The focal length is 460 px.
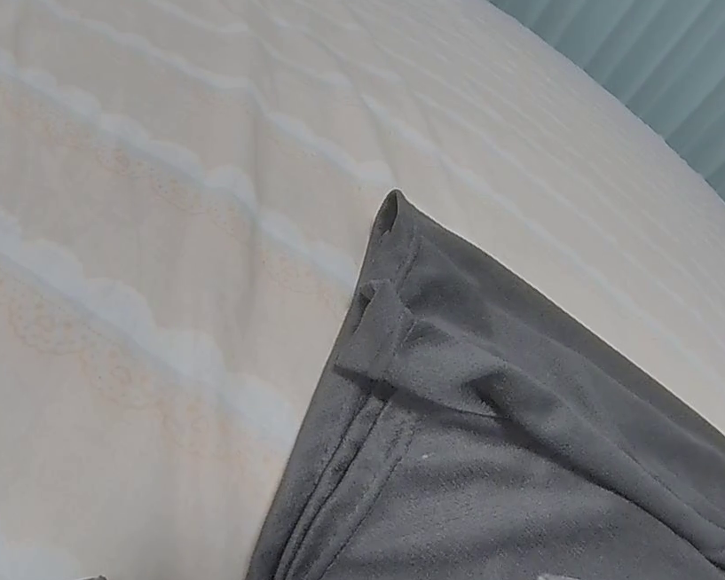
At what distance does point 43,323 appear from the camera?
11.8cm

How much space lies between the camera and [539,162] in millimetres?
405

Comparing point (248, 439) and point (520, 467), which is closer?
point (248, 439)

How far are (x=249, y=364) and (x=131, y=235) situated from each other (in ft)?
0.211

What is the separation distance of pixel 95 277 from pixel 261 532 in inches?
3.77

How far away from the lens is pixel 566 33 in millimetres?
1365

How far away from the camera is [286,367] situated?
5.85 inches

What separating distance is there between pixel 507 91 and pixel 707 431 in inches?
16.33

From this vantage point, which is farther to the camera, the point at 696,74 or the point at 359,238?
the point at 696,74

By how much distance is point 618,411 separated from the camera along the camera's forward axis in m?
0.205

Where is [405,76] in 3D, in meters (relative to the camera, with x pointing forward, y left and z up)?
(0.381, -0.038, 0.181)

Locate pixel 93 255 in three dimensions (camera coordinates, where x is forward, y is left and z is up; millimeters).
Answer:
(140, 89, 14)

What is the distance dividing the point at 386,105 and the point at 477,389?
23.3cm

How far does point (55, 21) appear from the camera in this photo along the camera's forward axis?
219 millimetres

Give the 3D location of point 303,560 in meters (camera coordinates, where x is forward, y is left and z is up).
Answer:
(0.105, 0.015, -0.069)

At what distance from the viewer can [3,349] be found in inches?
4.21

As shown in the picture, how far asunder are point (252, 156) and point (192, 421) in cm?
13.4

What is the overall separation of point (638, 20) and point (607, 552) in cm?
165.9

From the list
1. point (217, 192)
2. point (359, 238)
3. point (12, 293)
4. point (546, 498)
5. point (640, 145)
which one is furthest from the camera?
point (640, 145)

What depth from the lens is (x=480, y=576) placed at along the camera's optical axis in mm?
123

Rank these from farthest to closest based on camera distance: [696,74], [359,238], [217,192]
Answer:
[696,74] > [359,238] > [217,192]

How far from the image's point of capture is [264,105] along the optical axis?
0.246m

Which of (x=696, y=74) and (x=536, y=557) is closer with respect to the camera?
(x=536, y=557)
